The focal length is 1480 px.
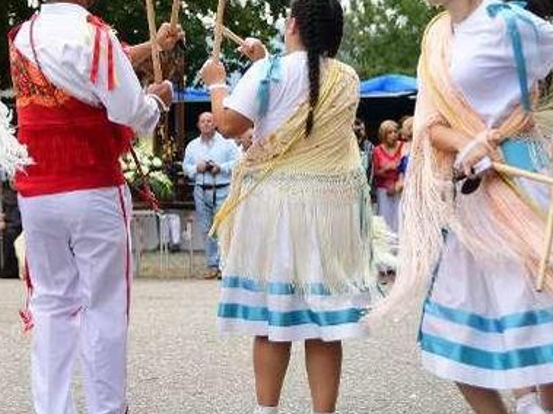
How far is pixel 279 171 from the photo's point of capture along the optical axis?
607 centimetres

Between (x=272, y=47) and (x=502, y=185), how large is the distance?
811 inches

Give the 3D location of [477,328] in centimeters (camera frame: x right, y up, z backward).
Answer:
(64, -39, -478)

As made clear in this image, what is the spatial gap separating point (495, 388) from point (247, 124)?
1.74 m

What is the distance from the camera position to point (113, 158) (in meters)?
5.89

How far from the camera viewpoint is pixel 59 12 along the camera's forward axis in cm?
576

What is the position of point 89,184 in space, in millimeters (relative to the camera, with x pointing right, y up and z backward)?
(-732, 89, -5788)

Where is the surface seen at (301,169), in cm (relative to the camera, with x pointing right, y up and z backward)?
(10, 15, -605)

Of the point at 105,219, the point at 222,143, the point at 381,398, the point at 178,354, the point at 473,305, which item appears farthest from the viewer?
the point at 222,143

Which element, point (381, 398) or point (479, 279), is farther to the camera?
point (381, 398)

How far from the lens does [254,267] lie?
6087 mm

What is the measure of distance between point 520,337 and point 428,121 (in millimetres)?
790

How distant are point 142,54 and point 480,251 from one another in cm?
202

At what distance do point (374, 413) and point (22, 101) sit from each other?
2.08m

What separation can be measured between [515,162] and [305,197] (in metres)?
1.39

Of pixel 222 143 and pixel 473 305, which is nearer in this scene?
pixel 473 305

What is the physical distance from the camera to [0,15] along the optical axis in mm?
24607

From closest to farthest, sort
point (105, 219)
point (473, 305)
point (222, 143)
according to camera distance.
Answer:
point (473, 305), point (105, 219), point (222, 143)

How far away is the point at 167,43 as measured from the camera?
618 cm

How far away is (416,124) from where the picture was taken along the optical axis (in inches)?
197

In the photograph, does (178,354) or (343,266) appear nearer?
(343,266)

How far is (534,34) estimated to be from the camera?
15.6 feet

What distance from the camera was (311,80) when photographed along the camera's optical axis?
5.99 metres
